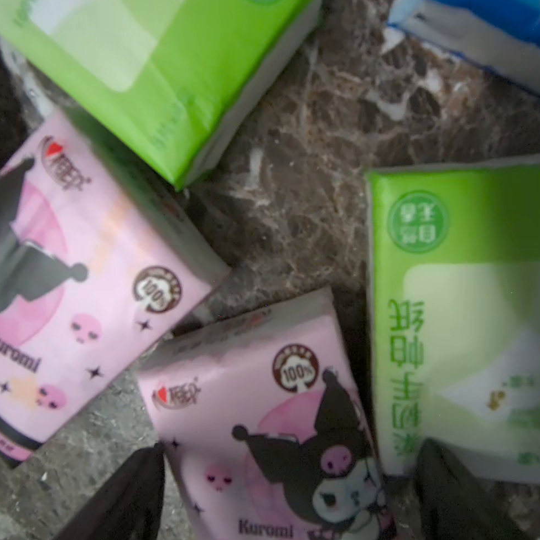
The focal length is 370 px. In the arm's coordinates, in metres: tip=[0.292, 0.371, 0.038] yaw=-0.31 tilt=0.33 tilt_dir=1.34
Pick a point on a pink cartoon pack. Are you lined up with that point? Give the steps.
Pink cartoon pack: pixel (247, 483)
Spot straight below the gripper: (287, 460)
Offset right in the picture ≈ -0.010 m
Offset up in the picture ≈ -0.003 m
Picture right, in the arm's axes = (cos(yaw), sin(yaw)) = (cos(-0.31), sin(-0.31)) = (0.952, -0.305)
Picture up, in the arm's axes = (-sin(yaw), cos(yaw)) = (0.305, 0.952)
Move = offset right × picture right + offset up × picture up = -0.010 × (0.952, -0.305) + (-0.003) × (0.305, 0.952) = (-0.010, 0.000) m
Target = tip + move = (0.292, 0.371) + (-0.010, 0.000) = (0.282, 0.371) m
Length of the move = √((-0.010)² + 0.000²) = 0.010 m
Lined up (within 0.02 m)? 0.010 < 0.02, so yes
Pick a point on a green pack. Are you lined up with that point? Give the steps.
Green pack: pixel (488, 322)
Spot straight below the gripper: (287, 460)
Offset right in the picture ≈ 0.044 m
Offset up in the picture ≈ 0.037 m
Picture right, in the arm's axes = (cos(yaw), sin(yaw)) = (cos(-0.31), sin(-0.31)) = (0.952, -0.305)
Picture up, in the arm's axes = (-sin(yaw), cos(yaw)) = (0.305, 0.952)
Move = offset right × picture right + offset up × picture up = 0.044 × (0.952, -0.305) + 0.037 × (0.305, 0.952) = (0.053, 0.022) m
Target = tip + move = (0.292, 0.371) + (0.053, 0.022) = (0.345, 0.393) m
Length of the move = √(0.053² + 0.022²) = 0.057 m
Lined up (within 0.02 m)? 0.057 ≥ 0.02, so no
